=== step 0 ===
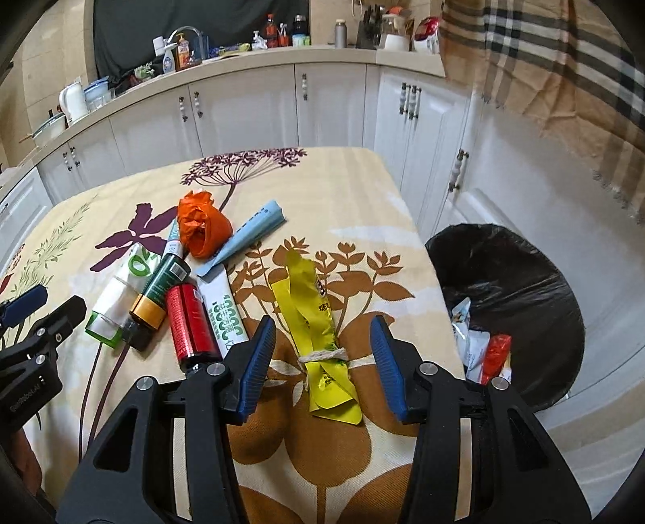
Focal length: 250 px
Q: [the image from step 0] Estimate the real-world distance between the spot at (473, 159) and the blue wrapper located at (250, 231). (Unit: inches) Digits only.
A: 21.1
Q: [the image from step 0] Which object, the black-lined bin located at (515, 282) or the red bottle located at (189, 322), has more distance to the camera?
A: black-lined bin
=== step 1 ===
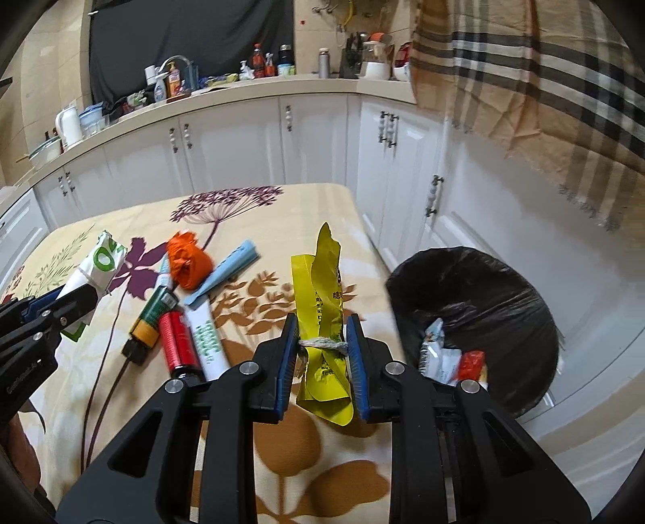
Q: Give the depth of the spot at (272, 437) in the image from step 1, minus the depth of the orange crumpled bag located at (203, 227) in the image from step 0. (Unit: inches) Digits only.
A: -1.8
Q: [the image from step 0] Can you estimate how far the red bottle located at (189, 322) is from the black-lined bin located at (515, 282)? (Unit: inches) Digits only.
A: 16.6
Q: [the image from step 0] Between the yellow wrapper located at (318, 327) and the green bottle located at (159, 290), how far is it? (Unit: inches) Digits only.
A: 4.1
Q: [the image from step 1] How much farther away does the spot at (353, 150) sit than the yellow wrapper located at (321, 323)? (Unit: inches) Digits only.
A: 37.9
